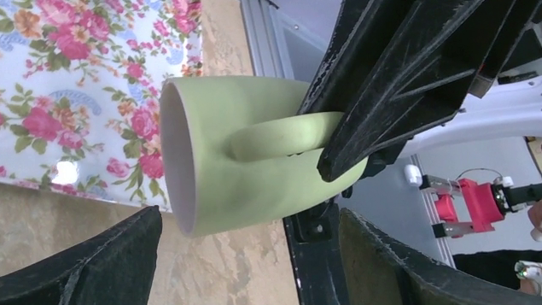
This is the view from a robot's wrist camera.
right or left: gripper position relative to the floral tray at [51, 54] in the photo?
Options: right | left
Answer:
right
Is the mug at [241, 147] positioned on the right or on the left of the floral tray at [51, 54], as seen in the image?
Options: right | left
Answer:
right
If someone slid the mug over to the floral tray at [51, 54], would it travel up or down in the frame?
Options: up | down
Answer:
up
